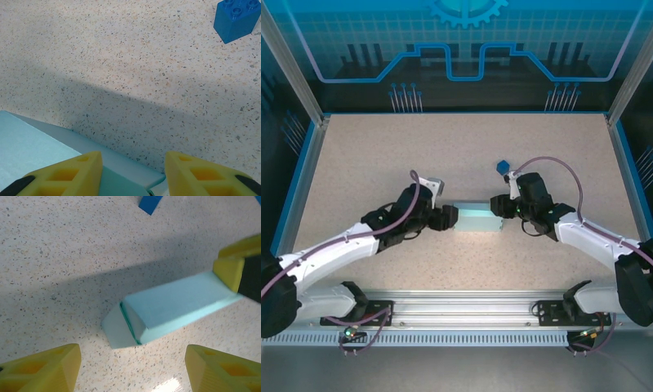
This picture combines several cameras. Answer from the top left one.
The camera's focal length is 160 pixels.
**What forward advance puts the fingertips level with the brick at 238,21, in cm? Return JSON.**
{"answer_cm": 11.9}

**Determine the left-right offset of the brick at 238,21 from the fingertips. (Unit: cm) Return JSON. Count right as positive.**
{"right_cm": 11.2}

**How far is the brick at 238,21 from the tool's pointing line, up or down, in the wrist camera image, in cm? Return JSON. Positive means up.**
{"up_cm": 7.3}

